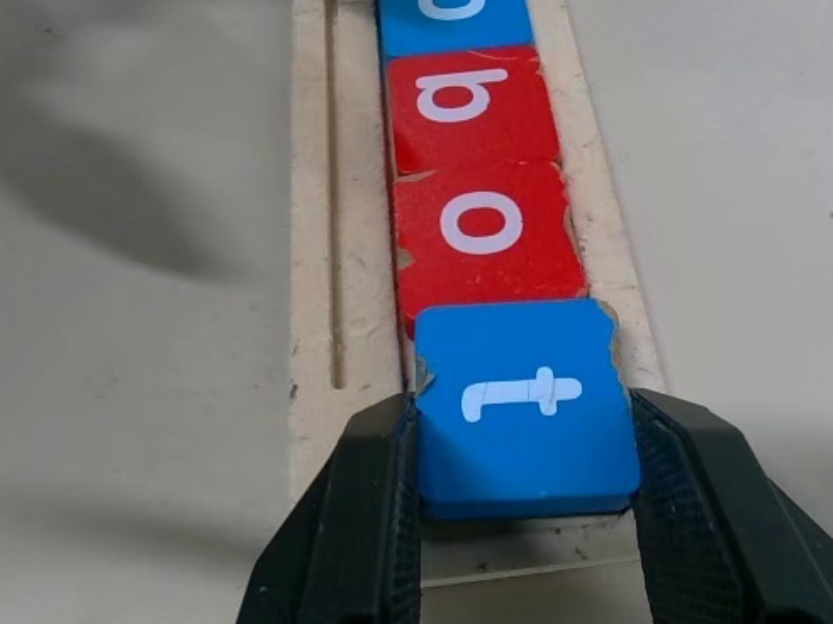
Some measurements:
In image coordinates, must the red block located at (484, 234) move up or down to reach the blue tile?
Down
Does the blue tile have a width above 0.5 in?
Yes
